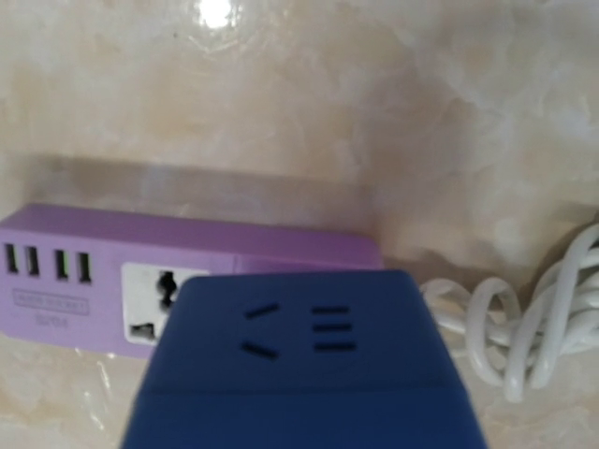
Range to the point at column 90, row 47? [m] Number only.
0.171
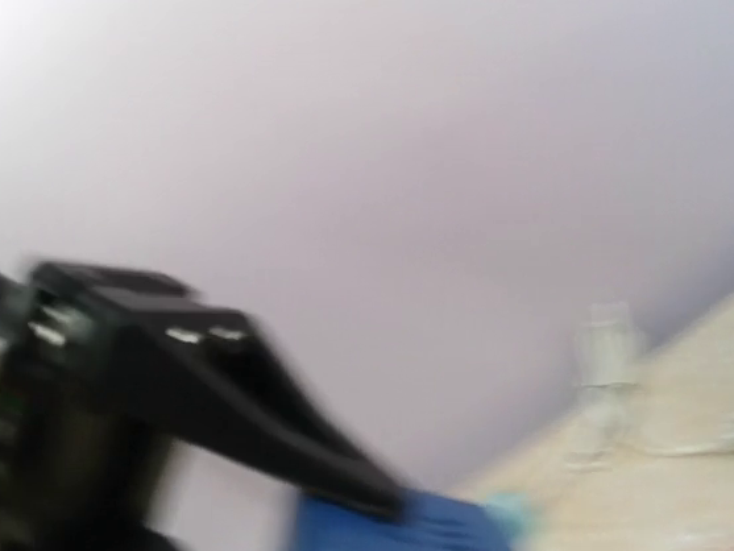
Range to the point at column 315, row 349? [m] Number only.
0.651
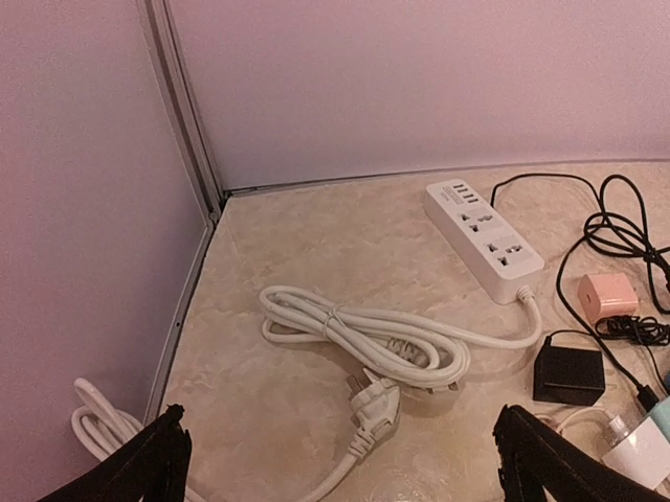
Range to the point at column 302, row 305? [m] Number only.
0.278
